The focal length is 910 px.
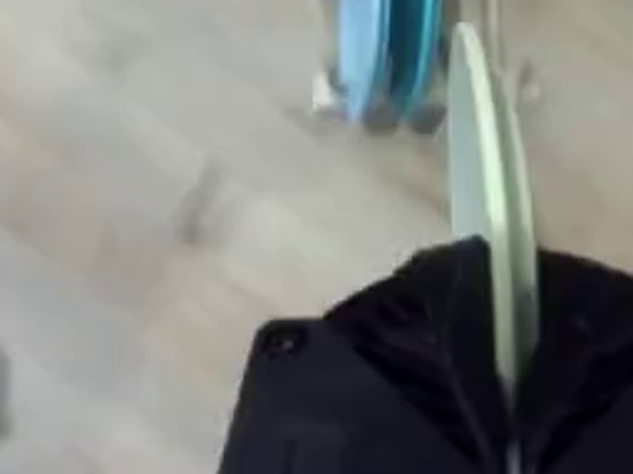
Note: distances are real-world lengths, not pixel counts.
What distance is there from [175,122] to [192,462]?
0.601 ft

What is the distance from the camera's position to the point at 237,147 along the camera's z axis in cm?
51.8

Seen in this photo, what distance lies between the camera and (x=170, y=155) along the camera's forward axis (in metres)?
0.52

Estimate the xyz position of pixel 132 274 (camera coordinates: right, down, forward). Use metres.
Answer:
(-0.095, 0.019, 0.518)

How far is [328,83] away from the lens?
19.72 inches

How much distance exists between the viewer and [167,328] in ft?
1.69

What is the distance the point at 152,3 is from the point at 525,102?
0.702 feet

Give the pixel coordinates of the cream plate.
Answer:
(492, 189)

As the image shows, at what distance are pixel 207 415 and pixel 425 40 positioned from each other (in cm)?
23.3

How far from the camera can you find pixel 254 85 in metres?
0.52

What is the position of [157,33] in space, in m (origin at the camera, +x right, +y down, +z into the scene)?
(-0.085, -0.113, 0.525)

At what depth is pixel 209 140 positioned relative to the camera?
520mm

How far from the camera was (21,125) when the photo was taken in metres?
0.53

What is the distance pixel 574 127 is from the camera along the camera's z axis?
0.51m

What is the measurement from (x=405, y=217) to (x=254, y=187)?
0.08m
